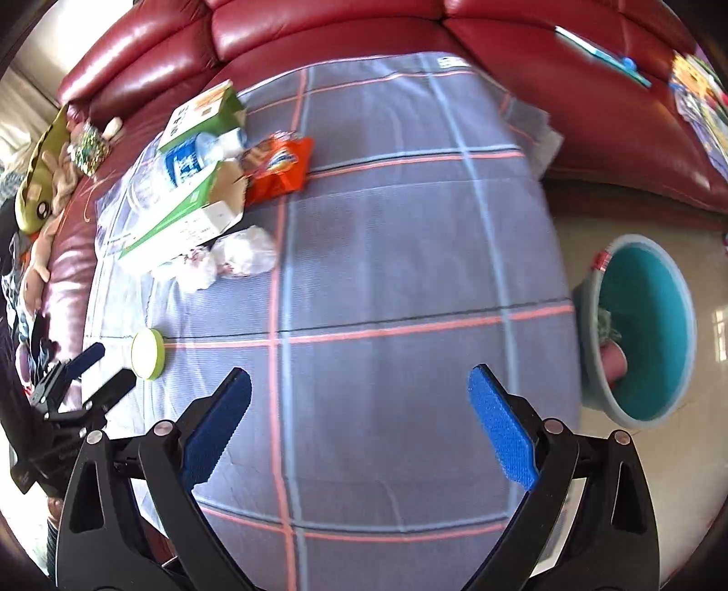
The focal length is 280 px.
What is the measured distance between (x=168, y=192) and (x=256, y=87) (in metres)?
0.23

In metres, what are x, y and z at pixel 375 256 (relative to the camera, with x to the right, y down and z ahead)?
(0.012, -0.028, 0.210)

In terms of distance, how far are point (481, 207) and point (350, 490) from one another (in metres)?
0.24

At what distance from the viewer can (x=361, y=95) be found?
27.6 centimetres

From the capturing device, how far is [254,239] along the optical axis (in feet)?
0.67

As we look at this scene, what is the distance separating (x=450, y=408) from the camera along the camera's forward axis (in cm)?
16.9

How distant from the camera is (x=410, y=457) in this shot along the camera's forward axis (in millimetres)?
164

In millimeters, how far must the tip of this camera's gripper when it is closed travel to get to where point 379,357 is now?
61

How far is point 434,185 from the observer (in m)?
0.22

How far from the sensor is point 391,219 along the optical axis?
217mm

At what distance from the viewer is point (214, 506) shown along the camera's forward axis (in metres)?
0.17

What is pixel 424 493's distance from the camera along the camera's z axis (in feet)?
0.51

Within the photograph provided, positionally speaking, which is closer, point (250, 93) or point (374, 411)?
point (374, 411)

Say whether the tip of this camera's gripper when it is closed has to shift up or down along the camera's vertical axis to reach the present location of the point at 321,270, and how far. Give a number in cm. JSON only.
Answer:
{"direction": "up", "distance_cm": 5.4}

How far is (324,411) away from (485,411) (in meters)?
0.12

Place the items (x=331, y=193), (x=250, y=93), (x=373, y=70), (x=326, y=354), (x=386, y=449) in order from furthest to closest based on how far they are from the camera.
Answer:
(x=250, y=93) → (x=373, y=70) → (x=331, y=193) → (x=326, y=354) → (x=386, y=449)

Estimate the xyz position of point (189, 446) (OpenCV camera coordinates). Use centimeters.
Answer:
(-4.8, 4.4, 6.0)

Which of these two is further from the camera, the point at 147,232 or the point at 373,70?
the point at 373,70

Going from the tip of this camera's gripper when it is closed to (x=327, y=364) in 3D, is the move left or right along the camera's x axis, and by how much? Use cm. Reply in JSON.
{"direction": "left", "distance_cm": 2.4}

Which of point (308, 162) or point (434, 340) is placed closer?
point (434, 340)

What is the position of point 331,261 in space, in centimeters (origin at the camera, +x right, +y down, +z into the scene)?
(-2.2, -2.5, 21.6)

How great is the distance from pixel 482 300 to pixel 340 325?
10.4 cm

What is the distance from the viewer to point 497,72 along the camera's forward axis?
0.34 m

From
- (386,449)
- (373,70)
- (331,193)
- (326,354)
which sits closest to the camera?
(386,449)

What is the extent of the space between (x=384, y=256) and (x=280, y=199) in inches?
4.60

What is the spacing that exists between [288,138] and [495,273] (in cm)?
21.7

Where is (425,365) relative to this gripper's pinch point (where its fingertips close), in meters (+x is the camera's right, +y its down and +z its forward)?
(0.043, 0.012, 0.052)
